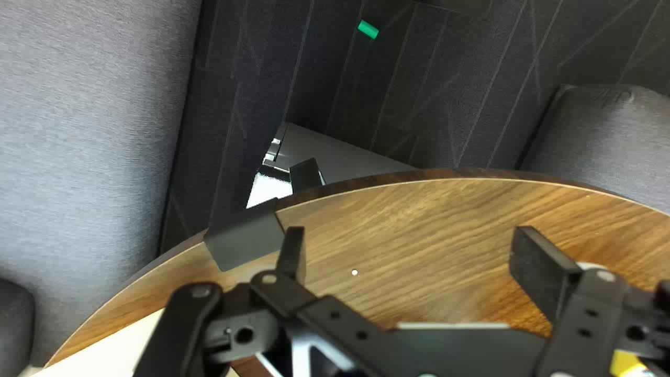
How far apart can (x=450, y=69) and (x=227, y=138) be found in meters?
0.770

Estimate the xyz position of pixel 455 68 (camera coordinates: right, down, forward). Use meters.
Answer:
(0.380, -0.396, 1.245)

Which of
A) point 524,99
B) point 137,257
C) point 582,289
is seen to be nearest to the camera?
point 582,289

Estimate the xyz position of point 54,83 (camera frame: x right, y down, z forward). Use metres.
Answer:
(-0.646, -0.245, 0.876)

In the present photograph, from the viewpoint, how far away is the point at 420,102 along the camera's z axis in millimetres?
1280

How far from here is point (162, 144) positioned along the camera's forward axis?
3.443 ft

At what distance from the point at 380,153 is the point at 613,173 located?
674mm

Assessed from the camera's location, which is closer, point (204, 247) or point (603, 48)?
point (204, 247)

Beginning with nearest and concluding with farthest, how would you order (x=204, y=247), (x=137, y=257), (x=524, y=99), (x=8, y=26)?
1. (x=204, y=247)
2. (x=8, y=26)
3. (x=137, y=257)
4. (x=524, y=99)

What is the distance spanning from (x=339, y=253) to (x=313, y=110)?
1.061 metres

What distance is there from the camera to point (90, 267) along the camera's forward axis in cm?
106.6

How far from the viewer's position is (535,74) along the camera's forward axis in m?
1.266

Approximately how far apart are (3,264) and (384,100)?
3.919ft

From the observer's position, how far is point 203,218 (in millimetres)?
1400

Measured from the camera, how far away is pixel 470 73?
1.252 meters

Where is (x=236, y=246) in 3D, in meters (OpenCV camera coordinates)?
(-0.067, 0.037, 0.254)

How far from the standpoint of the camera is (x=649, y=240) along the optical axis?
26.8cm

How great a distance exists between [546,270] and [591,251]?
0.173 meters

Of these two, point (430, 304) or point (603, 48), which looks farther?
point (603, 48)

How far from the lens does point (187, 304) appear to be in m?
0.103

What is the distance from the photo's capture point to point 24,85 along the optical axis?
87.1cm

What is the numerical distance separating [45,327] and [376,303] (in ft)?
4.134

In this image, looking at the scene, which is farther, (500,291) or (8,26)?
(8,26)
